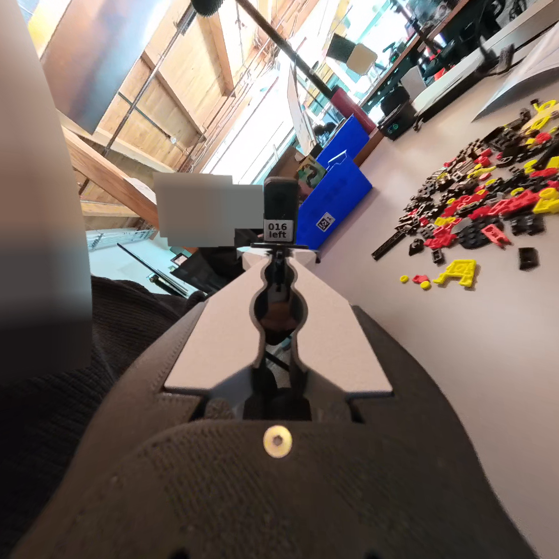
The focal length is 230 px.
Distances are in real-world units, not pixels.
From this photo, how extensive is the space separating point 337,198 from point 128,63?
102.21 inches

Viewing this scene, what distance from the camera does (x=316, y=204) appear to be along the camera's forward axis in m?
0.553

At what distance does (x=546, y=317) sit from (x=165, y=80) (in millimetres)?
4864

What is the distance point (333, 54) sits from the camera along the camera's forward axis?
234.9cm

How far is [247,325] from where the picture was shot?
0.276 ft

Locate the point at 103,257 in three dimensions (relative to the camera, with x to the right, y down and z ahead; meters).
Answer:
(-3.118, -0.384, 4.154)

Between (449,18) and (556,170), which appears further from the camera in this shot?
(449,18)

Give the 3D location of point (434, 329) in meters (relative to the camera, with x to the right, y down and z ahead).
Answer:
(0.121, 0.039, 0.183)

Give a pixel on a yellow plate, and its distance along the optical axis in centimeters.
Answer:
[456, 272], 19.8 centimeters

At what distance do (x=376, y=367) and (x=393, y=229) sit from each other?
1.039 feet

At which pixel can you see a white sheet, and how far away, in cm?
(520, 75), 28.2 cm

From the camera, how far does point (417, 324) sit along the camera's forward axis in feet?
0.656

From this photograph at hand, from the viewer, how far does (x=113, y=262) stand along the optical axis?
421.5 centimetres

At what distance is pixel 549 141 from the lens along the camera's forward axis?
0.205 metres

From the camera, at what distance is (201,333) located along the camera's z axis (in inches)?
3.19

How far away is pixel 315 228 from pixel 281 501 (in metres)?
0.568

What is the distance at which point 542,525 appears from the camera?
91mm

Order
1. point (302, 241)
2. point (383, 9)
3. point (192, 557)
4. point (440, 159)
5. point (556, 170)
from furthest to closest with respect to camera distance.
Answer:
1. point (383, 9)
2. point (302, 241)
3. point (440, 159)
4. point (556, 170)
5. point (192, 557)

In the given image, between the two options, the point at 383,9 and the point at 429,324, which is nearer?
the point at 429,324

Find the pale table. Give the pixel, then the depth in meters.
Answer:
(423,348), 0.180 meters
